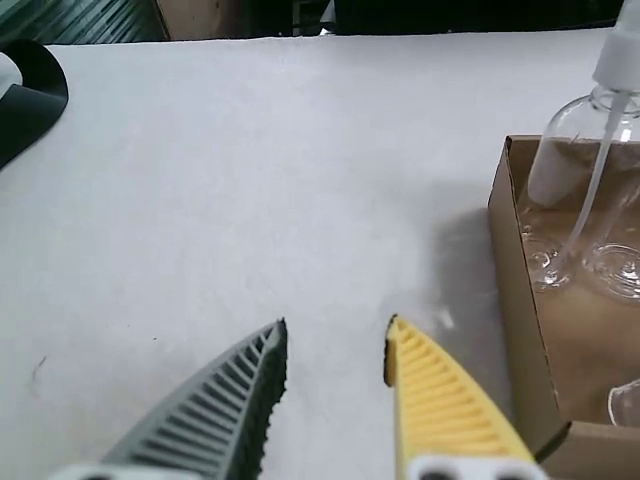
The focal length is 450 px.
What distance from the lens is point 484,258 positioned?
0.814ft

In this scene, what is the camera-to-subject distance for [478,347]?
0.21 meters

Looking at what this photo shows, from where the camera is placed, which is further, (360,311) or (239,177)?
(239,177)

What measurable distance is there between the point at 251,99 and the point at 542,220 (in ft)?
0.81

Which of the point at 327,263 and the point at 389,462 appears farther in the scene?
the point at 327,263

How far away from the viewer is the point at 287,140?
332mm

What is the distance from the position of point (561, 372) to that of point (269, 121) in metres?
0.26

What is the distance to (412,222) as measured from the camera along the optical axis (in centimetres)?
26.9

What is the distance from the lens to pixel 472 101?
1.128 ft

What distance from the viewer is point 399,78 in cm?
37.4

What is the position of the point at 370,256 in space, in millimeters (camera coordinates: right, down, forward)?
(28, 9, 255)

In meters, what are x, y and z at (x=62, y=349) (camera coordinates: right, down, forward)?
(-0.133, 0.056, 0.233)

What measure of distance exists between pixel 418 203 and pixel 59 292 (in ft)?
0.71

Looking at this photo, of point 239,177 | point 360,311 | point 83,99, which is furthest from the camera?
point 83,99

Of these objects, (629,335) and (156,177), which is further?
(156,177)

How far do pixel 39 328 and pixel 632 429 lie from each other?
267mm

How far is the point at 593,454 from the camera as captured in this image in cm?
15.0

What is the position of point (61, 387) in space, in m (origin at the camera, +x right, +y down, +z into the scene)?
(-0.125, 0.071, 0.219)

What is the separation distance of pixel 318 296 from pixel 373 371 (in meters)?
0.05

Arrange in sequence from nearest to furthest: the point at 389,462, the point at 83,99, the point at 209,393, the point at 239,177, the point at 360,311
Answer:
1. the point at 209,393
2. the point at 389,462
3. the point at 360,311
4. the point at 239,177
5. the point at 83,99

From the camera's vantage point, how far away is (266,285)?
247 millimetres

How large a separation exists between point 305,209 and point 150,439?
20.9cm

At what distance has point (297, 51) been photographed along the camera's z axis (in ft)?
1.37
